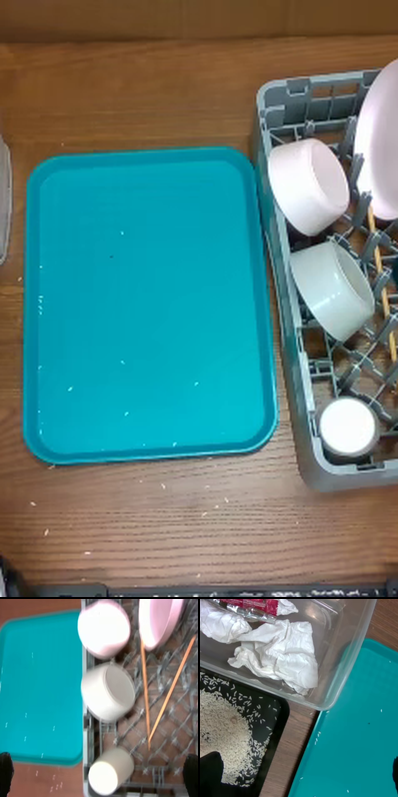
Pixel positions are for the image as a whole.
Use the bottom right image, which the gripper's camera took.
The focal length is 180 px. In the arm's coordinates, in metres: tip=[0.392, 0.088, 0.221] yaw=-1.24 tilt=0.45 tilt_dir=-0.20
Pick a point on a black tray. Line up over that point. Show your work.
Black tray: pixel (278, 709)
Spot straight below the gripper: (278, 708)
Offset right in the image: about 0.000 m
Offset up in the image: about -0.002 m
Image right, in the arm's axes = (cos(yaw), sin(yaw)) = (cos(-1.24), sin(-1.24)) = (0.325, -0.946)
Image up, in the arm's axes = (-sin(yaw), cos(yaw)) = (0.946, 0.325)
Move = offset right * image right + offset up * image up = 0.000 * (0.325, -0.946) + (-0.002) * (0.946, 0.325) = (-0.002, -0.001) m
Target = tip + move = (0.392, 0.088) + (-0.002, -0.001) = (0.390, 0.087) m
Length of the move = sqrt((-0.002)^2 + (-0.001)^2) = 0.002 m
Lined up to begin with (within 0.02 m)? 0.002 < 0.02, so yes
